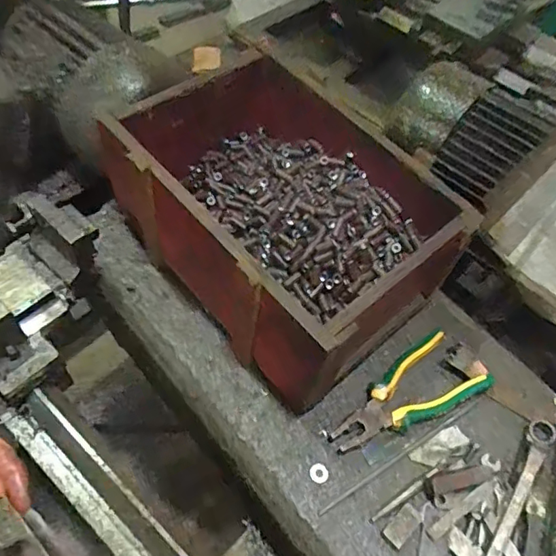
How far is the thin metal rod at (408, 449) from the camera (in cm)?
53.3
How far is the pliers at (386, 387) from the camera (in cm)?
56.1
